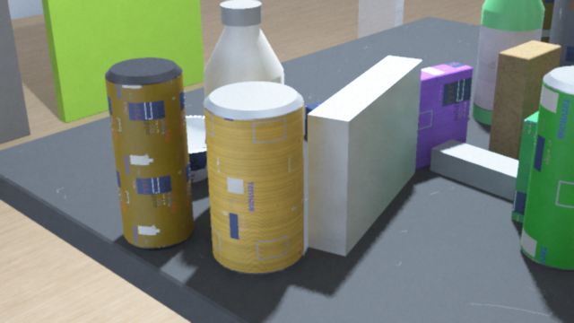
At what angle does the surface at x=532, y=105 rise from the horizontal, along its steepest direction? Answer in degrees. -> 90
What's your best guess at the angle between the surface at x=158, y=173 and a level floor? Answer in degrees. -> 90
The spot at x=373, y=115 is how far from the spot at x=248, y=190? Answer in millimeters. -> 115
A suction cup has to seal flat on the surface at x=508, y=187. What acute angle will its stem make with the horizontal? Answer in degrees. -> 0
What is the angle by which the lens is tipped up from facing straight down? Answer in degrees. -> 66
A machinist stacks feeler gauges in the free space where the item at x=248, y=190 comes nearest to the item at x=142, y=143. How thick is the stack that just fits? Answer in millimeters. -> 22
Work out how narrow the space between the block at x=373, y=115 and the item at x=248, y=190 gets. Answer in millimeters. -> 4
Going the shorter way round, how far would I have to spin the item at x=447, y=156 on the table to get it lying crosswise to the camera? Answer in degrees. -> 47
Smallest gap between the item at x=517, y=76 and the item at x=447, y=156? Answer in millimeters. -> 30
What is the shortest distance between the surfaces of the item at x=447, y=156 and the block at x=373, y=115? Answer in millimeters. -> 15
